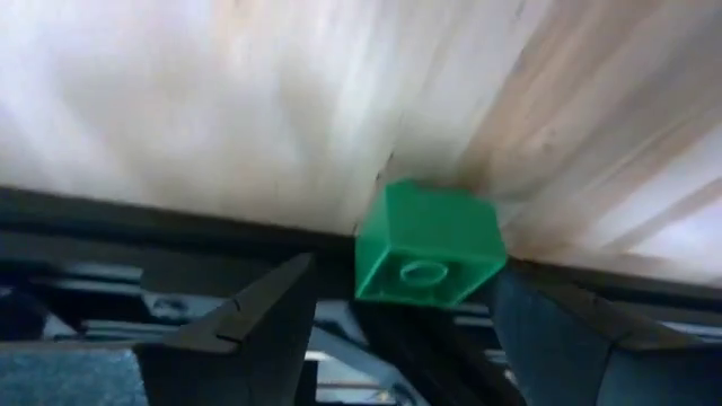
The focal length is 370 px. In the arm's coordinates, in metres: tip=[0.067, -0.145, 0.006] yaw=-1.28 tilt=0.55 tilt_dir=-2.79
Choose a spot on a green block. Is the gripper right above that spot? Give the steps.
Green block: at (429, 245)
Where the gripper would land: (398, 270)
Error right in the image ~ 0.004 m
Error up in the image ~ 0.025 m
Image right, in the arm's axes = (cos(yaw), sin(yaw)) = (cos(-1.28), sin(-1.28)) = (0.287, -0.958)
Image up, in the arm's axes = (-sin(yaw), cos(yaw)) = (0.958, 0.287)
Move = error right * image right + error up * image up = 0.004 * (0.287, -0.958) + 0.025 * (0.958, 0.287) = (0.025, 0.003) m
New position = tip + move = (0.067, -0.145) + (0.025, 0.003) = (0.092, -0.142) m
Length of the move = sqrt(0.025**2 + 0.003**2) = 0.025 m
Lined up (within 0.02 m)? 0.025 >= 0.02, so no
